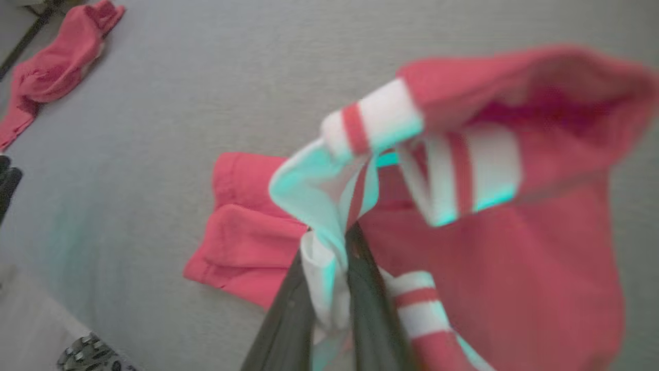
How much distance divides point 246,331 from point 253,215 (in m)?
0.089

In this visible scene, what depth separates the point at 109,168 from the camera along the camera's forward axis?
27.6 centimetres

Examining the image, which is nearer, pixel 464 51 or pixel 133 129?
pixel 464 51

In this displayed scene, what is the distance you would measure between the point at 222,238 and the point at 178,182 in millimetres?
89

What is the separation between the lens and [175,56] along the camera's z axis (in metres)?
0.310

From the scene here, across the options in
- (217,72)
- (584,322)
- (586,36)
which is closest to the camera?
(584,322)

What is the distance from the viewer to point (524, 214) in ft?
0.523

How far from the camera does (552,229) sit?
6.12 inches

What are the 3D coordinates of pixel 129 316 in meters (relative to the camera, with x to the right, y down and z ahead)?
(-0.185, 0.102, 0.228)

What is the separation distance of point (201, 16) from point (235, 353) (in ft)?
1.339

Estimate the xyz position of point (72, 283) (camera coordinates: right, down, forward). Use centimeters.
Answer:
(-27.5, 8.3, 25.9)

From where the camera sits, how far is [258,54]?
0.270m

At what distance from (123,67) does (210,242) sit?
32.0cm

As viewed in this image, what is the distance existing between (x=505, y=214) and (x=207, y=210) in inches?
9.08

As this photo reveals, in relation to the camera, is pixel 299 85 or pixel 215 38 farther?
pixel 215 38

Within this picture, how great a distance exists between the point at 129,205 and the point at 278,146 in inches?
6.68

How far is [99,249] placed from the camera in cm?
25.4

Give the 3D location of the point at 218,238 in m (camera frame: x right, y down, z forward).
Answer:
(-0.087, 0.025, 0.198)

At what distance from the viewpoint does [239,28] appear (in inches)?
11.77

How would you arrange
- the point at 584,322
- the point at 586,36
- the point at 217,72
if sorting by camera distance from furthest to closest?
1. the point at 217,72
2. the point at 586,36
3. the point at 584,322

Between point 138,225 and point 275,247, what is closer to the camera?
point 275,247

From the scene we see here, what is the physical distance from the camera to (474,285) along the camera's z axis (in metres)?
0.162

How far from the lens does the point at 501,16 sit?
22.3 cm
